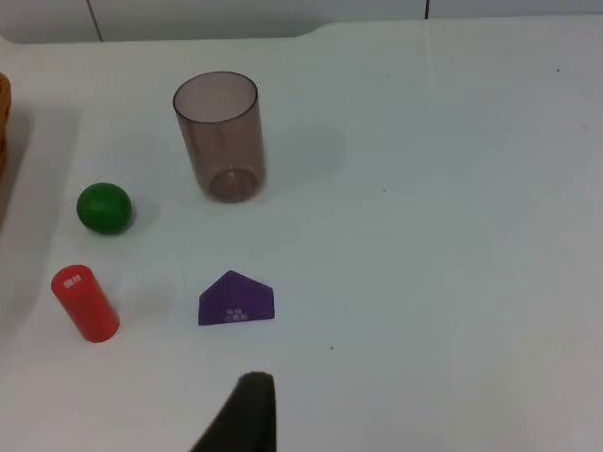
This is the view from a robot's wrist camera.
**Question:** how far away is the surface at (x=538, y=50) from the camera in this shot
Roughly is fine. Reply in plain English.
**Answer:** Judging by eye, the surface at (x=538, y=50) is 70 cm from the camera.

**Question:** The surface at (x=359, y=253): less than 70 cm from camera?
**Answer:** yep

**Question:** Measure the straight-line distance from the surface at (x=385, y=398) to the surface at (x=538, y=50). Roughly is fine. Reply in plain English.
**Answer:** The surface at (x=538, y=50) lies at a distance from the surface at (x=385, y=398) of about 47 cm.

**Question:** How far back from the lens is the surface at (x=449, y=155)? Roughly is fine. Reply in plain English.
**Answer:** From where the picture was taken, the surface at (x=449, y=155) is about 58 cm away.

